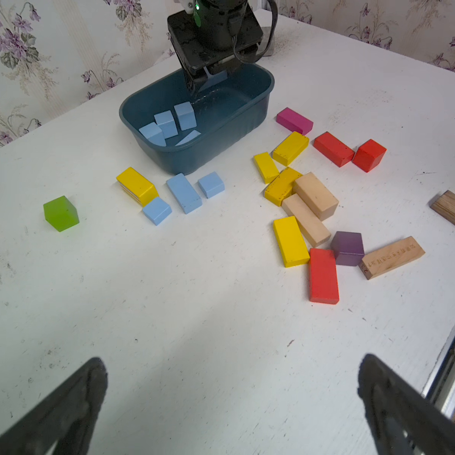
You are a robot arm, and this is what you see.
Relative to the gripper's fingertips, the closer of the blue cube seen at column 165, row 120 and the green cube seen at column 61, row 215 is the green cube.
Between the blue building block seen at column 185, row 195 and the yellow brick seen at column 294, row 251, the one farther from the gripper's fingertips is the blue building block.
